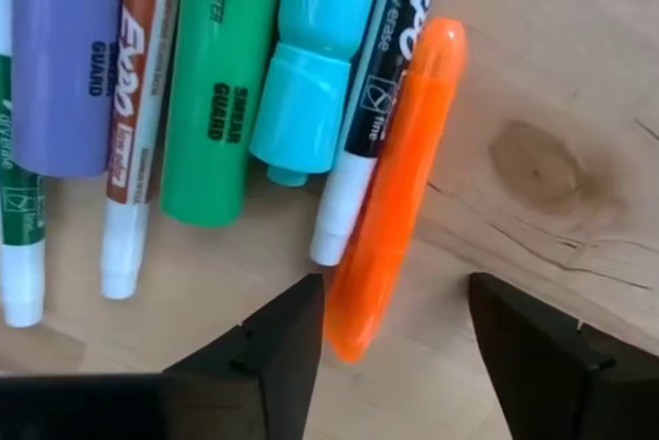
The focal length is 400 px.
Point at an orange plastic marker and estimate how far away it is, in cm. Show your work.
Location: (366, 273)
Endpoints: (374, 181), (421, 198)
Size in pixels = sqrt((421 - 374)**2 + (198 - 181)**2) = 50 px
Actual size ~ 1.2 cm
Depth = focal length * actual size / size in pixels = 400 * 1.2 / 50 = 9.6 cm
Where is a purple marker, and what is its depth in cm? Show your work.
Location: (66, 29)
Endpoints: (14, 88), (112, 88)
Size in pixels = 112 - 14 = 98 px
Actual size ~ 2.0 cm
Depth = focal length * actual size / size in pixels = 400 * 2.0 / 98 = 8.2 cm
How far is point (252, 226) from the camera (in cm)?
10.6
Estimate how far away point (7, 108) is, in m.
0.087
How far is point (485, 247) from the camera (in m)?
0.105
